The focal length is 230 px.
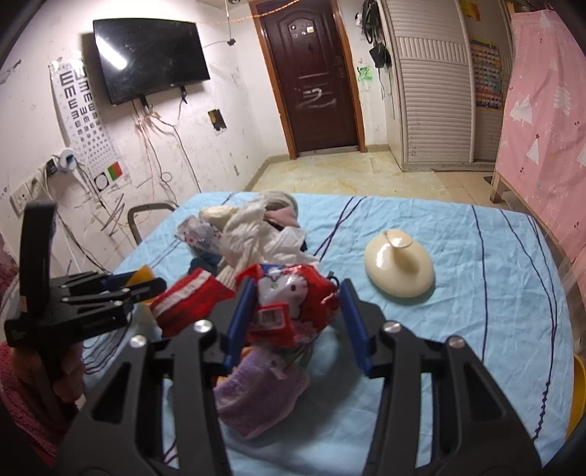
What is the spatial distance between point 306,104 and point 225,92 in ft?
3.06

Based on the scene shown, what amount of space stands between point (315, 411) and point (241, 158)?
2158mm

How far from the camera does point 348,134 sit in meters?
2.37

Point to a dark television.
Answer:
(150, 59)

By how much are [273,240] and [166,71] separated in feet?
4.76

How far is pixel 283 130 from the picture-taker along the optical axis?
2.39m

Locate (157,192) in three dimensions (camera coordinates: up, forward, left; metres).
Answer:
(0.206, 1.043, 0.756)

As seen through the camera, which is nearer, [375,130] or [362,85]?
[362,85]

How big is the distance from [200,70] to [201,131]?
0.49 metres

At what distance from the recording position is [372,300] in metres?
0.17

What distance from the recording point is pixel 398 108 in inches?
60.49

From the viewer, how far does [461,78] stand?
1.16 metres

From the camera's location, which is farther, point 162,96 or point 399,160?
point 399,160

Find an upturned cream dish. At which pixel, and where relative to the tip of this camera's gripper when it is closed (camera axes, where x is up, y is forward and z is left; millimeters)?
(399, 267), offset (6, 42, -84)

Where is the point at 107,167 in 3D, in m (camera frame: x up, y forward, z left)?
(0.290, 0.724, 0.861)

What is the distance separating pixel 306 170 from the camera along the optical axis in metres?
2.26

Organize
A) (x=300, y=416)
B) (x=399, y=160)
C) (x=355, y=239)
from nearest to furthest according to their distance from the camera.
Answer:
(x=300, y=416)
(x=355, y=239)
(x=399, y=160)

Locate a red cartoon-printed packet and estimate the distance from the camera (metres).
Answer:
[289,300], 0.110 metres

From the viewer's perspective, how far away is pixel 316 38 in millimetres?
1743

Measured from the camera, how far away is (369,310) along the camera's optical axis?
3.48 inches
